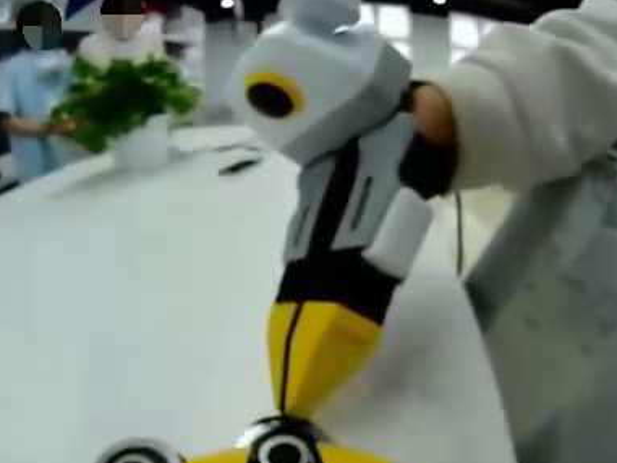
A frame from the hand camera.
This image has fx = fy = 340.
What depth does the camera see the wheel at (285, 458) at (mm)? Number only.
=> 110
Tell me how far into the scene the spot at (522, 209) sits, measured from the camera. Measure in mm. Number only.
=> 240
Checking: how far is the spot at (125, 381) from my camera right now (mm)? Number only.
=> 162
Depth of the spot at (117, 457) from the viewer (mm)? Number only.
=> 98
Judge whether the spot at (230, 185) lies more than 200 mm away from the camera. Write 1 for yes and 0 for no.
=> 1
